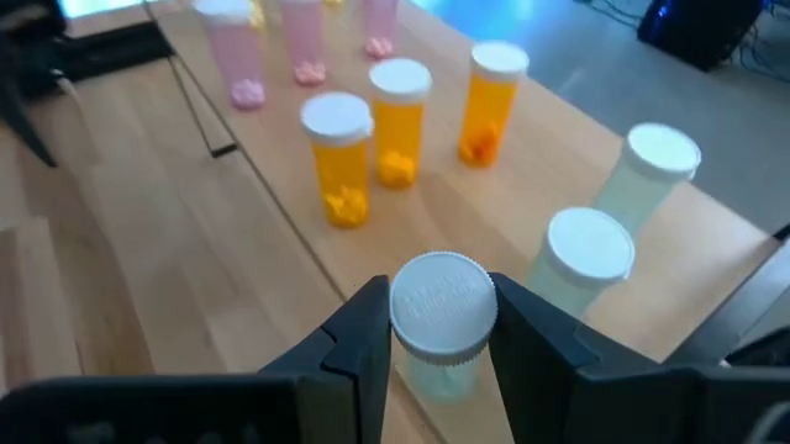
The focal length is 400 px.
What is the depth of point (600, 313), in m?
0.173
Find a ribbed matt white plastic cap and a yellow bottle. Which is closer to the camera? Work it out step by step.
Ribbed matt white plastic cap: at (588, 244), depth ≈ 12.1 cm
Yellow bottle: at (500, 61), depth ≈ 18.1 cm
Comparison: 12.1 < 18.1
Closer: ribbed matt white plastic cap
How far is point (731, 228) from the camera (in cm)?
20.6
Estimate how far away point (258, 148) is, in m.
0.227
